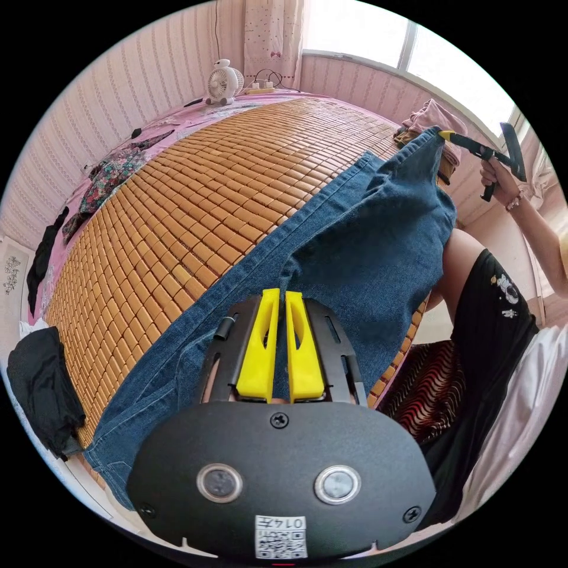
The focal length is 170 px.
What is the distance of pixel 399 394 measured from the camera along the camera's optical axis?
1.219 feet

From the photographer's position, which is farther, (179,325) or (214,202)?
(214,202)

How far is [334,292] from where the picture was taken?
0.24 metres

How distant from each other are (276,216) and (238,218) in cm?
6.9

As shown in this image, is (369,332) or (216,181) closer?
(369,332)

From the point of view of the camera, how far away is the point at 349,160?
1.144 feet

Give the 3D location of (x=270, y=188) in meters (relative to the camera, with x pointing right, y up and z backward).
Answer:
(-0.032, 0.207, -0.304)

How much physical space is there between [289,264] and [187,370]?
0.22 m

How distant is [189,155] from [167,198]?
200 millimetres

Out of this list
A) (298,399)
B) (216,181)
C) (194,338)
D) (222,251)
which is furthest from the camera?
(216,181)

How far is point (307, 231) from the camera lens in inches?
10.54

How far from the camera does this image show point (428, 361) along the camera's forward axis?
0.36m

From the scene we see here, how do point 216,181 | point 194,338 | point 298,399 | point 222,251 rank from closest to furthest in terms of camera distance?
point 298,399, point 194,338, point 222,251, point 216,181

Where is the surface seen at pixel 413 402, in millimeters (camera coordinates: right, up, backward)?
(338, -301, -304)

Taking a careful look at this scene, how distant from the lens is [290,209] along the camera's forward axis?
285mm

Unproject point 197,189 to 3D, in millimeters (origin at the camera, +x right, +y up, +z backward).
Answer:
(-204, 230, -307)

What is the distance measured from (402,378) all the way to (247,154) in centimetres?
79.6

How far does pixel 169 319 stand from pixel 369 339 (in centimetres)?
30.5

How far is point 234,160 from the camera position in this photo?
0.34 meters

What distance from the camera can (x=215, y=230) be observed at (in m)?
0.27

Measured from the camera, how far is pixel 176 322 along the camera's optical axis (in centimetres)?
21.8

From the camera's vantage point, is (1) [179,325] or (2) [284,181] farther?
(2) [284,181]

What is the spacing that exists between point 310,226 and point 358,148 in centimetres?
39.5
